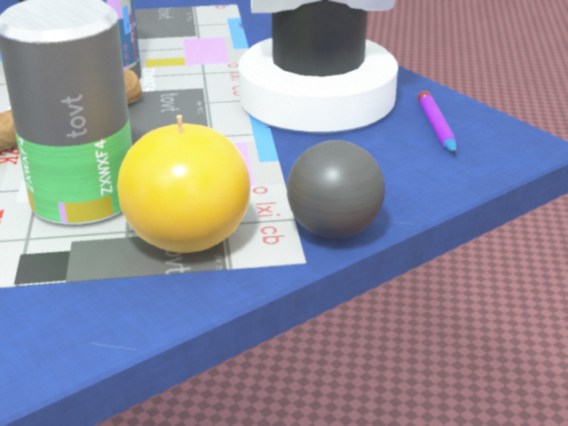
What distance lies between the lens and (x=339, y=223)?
465mm

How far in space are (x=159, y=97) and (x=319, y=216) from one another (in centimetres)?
24.7

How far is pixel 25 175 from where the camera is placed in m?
0.500

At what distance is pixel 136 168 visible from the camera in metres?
0.449

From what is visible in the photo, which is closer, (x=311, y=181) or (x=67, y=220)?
(x=311, y=181)

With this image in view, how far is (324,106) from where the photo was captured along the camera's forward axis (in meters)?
0.591

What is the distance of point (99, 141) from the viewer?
47.9cm

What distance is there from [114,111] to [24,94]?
50mm

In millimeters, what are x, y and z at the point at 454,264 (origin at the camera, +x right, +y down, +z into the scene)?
(305, 93, 1505)

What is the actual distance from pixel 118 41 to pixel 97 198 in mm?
92

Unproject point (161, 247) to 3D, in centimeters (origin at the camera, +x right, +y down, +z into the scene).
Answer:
(-6.8, 1.9, 46.4)

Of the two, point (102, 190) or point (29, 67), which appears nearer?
point (29, 67)

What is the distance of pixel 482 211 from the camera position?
1.757 ft

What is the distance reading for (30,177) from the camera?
0.493 meters

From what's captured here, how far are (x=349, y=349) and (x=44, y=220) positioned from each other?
86.7 cm

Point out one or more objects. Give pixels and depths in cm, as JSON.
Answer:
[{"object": "ball", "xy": [335, 189], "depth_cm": 45.8}]

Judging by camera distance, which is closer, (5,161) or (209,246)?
(209,246)

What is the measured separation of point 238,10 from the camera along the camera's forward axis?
0.833 m
